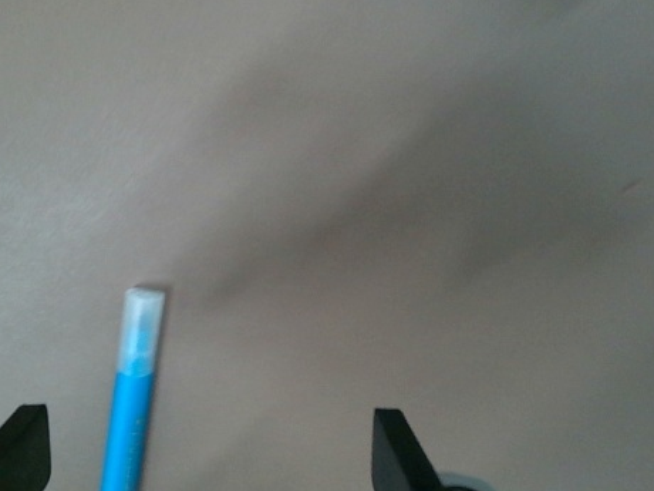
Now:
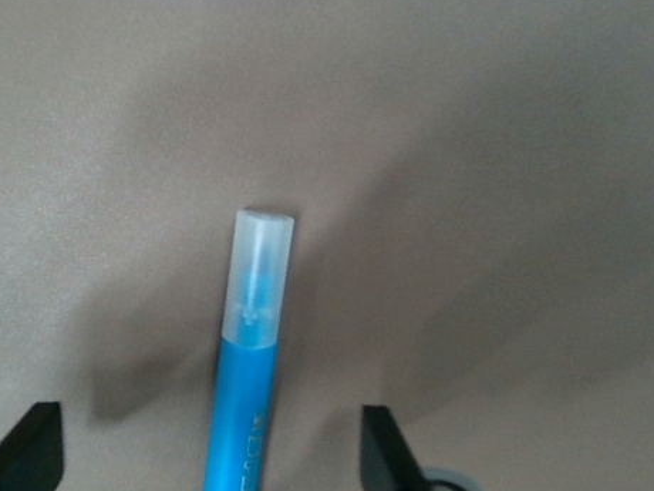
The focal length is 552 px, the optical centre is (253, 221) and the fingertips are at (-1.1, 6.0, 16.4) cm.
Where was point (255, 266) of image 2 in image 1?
[136, 326]
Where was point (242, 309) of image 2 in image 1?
[128, 352]
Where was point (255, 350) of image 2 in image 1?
[137, 378]
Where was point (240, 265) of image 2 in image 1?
[128, 325]
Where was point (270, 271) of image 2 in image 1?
[147, 328]
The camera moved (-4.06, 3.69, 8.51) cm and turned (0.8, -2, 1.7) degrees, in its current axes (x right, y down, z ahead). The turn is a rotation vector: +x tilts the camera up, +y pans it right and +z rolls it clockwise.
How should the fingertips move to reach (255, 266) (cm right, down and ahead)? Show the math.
Same point in image 1: (136, 326)
Lens distortion: small
With the camera's turn undone = (136, 326) rotated by (-0.8, 2, -1.7) degrees = (159, 336)
Disparity in x = 159 - 255 = -96 px
Pixels from centre = 159 - 253 = -94 px
Depth = (focal length · move right - pixels from centre · move ahead) / disparity = (552 · (-4.06) - (-94) · 8.51) / (-96) = (-2241.12 - (-799.94)) / (-96) = -1441.18 / (-96) = 15.0 cm
Right of the camera = (x - centre x) · depth / focal length = (255 - 253) · 15.0 / 552 = 0.1 cm
Down from the camera = (y - centre y) · depth / focal length = (266 - 221) · 15.0 / 552 = 1.2 cm
From the fingertips = (right, down, depth) - fingertips = (0.1, 1.2, 15.0) - (-1.1, 6.0, 16.4) = (1.2, -4.8, -1.4) cm
Would closing now pinch that exact spot? no
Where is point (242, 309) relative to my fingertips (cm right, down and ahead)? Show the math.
Same point in image 1: (128, 352)
Lens distortion: small
With the camera's turn undone = (128, 352) rotated by (-0.8, 2, -1.7) degrees = (152, 363)
Disparity in x = 152 - 242 = -90 px
Pixels from centre = 152 - 253 = -101 px
Depth = (focal length · move right - pixels from centre · move ahead) / disparity = (552 · (-4.06) - (-101) · 8.51) / (-90) = (-2241.12 - (-859.51)) / (-90) = -1381.61 / (-90) = 15.4 cm
Right of the camera = (x - centre x) · depth / focal length = (242 - 253) · 15.4 / 552 = -0.3 cm
Down from the camera = (y - centre y) · depth / focal length = (309 - 221) · 15.4 / 552 = 2.5 cm
From the fingertips = (right, down, depth) - fingertips = (-0.3, 2.5, 15.4) - (-1.1, 6.0, 16.4) = (0.8, -3.5, -1.0) cm
Would closing now pinch that exact spot? no
